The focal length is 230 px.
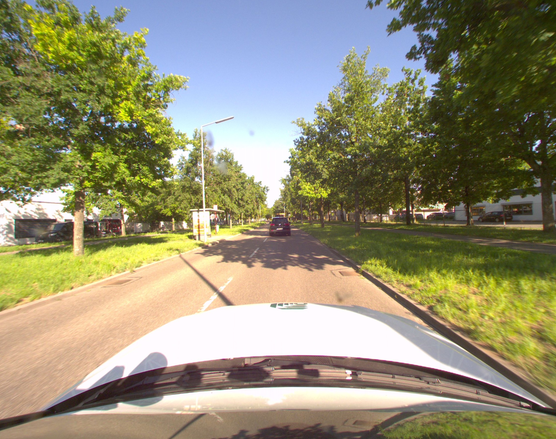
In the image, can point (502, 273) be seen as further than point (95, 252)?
No

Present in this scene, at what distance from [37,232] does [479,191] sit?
37.8 meters

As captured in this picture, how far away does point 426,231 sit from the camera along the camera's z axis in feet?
52.2

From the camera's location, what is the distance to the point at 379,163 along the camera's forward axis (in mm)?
11917

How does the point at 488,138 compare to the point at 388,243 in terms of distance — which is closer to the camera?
the point at 488,138

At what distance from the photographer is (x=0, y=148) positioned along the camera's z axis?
742 centimetres

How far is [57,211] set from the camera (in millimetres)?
27995

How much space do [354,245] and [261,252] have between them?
4.33 meters

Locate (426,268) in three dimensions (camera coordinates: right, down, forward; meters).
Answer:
(3.76, 1.22, 5.67)

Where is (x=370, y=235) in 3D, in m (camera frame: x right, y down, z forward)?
(5.95, 1.02, 14.59)

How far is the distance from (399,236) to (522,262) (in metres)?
7.47

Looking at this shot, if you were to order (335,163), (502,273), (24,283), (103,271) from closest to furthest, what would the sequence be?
(502,273)
(24,283)
(103,271)
(335,163)

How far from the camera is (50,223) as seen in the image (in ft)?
72.9

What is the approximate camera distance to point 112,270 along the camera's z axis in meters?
7.18

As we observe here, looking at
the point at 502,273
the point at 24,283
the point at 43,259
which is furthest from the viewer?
the point at 43,259

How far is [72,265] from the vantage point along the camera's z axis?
26.1 ft

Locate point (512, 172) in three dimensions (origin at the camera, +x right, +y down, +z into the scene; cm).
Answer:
(1205, -238, 1133)

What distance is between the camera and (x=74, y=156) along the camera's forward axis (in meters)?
8.30

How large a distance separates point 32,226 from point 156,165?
1035 inches

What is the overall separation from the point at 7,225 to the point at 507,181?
136 feet

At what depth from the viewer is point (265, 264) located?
772 cm

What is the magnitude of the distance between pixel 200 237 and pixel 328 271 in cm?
1435

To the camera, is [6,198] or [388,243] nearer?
[388,243]
